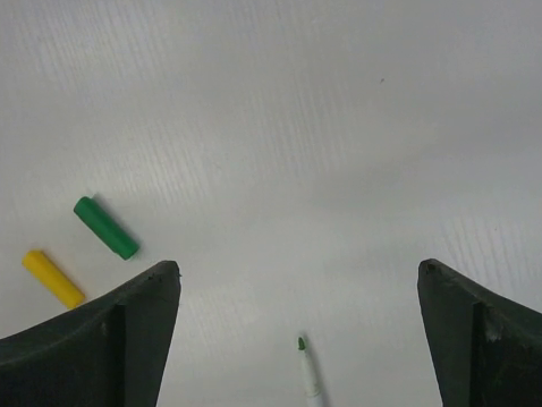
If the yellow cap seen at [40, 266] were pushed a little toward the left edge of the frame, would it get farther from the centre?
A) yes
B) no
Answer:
A
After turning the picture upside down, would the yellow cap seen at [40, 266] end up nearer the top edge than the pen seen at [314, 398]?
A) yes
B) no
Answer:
B
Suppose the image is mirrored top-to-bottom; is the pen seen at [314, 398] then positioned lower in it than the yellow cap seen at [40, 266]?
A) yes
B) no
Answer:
B
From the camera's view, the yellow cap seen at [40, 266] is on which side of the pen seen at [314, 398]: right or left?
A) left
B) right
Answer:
A
